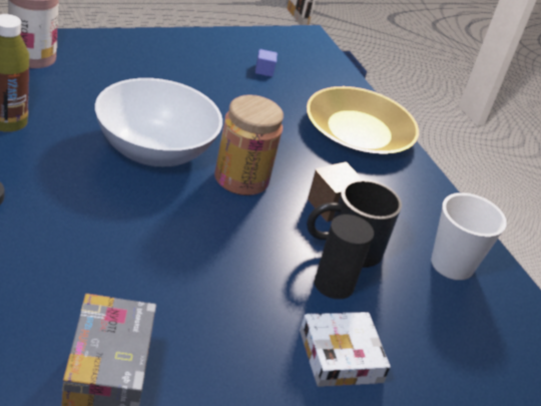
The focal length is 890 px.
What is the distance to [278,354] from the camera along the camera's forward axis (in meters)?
0.95

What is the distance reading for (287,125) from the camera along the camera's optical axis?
51.31 inches

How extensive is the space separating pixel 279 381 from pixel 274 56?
631mm

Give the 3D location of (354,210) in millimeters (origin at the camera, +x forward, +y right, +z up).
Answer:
(1042, 98, -8)

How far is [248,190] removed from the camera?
3.752 feet

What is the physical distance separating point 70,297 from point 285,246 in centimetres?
27.1

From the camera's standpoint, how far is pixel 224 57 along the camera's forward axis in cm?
142.1

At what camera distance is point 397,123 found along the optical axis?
1.35 m

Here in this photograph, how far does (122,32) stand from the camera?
1.42 m

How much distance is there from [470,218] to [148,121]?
0.45m

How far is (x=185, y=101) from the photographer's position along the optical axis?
4.023 ft

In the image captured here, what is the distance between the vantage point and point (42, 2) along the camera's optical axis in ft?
4.04

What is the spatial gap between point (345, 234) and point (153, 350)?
24.5cm

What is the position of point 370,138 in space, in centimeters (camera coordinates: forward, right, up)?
(131.3, 14.7, 9.5)
